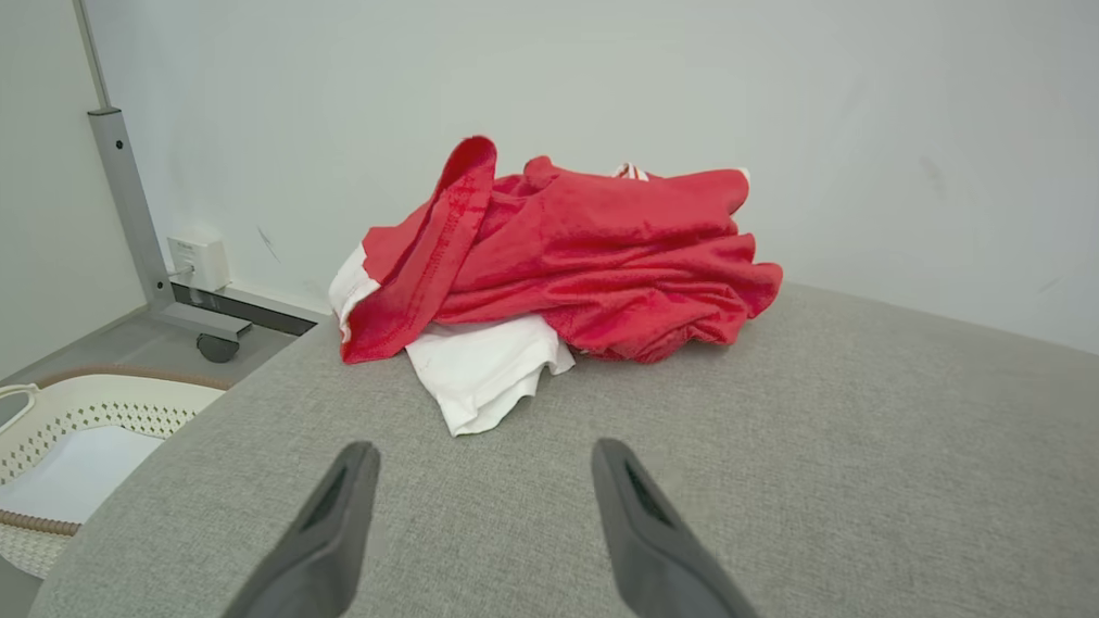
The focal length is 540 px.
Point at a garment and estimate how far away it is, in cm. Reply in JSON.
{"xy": [615, 253], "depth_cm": 28.0}
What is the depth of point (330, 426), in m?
0.253
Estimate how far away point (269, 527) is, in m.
0.205
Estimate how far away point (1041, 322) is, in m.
0.551
